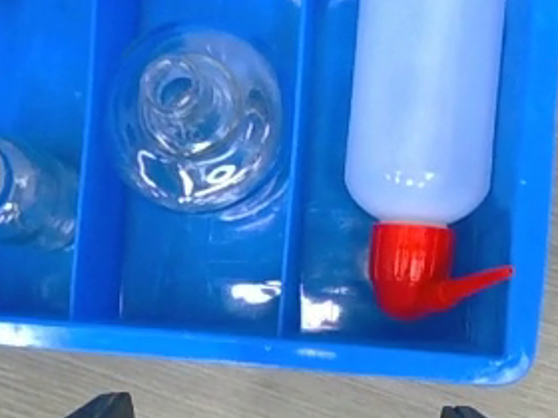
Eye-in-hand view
Put a dot at the midpoint of the round flask @ 192,120 and the white squeeze bottle @ 427,48: is the white squeeze bottle @ 427,48 to the dot's right or left?
=> right
An arrow in the image starts at the white squeeze bottle @ 427,48 and ends at the round flask @ 192,120. Ignoring vertical movement, which way does it point, right or left?
=> left
Which is nearer to bumping into the bottom border of the picture: the white squeeze bottle @ 427,48 or the round flask @ 192,120?
=> the round flask
